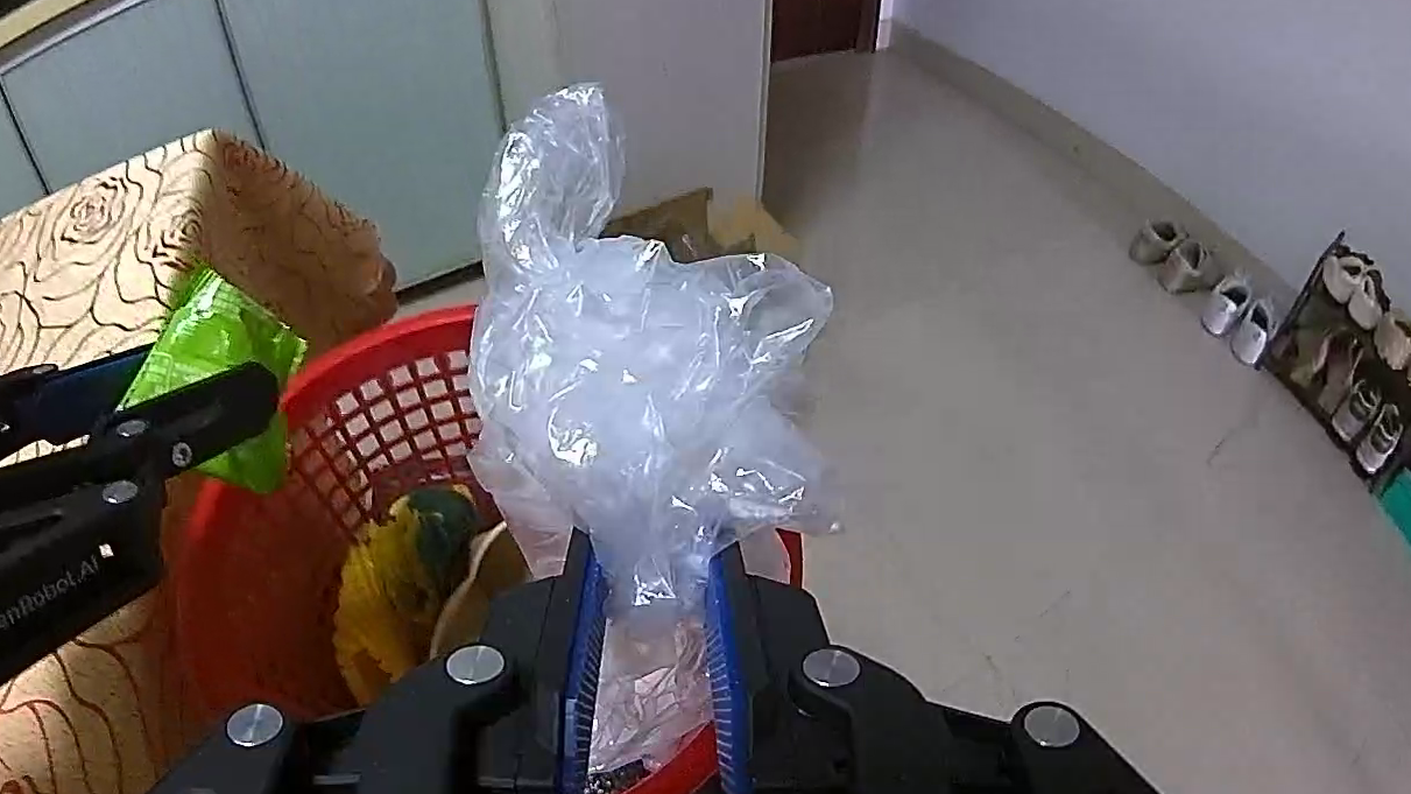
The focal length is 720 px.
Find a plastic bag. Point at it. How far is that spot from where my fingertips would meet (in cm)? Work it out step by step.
Where the fingertips would meet: at (660, 554), depth ≈ 12.9 cm
Plastic bag: at (625, 372), depth ≈ 11.8 cm
Forward = object depth - fingertip depth = 11.8 - 12.9 = -1.1 cm
Right of the fingertips ≈ -0.6 cm
Down from the fingertips ≈ -3.4 cm
Distance = sqrt(forward^2 + right^2 + down^2) = sqrt((-1.1)^2 + (-0.6)^2 + (-3.4)^2) = 3.6 cm
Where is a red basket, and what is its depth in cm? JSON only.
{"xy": [379, 414], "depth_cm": 28.0}
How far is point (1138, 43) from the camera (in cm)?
130.4
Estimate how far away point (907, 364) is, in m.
1.152
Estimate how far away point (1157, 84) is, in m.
1.306
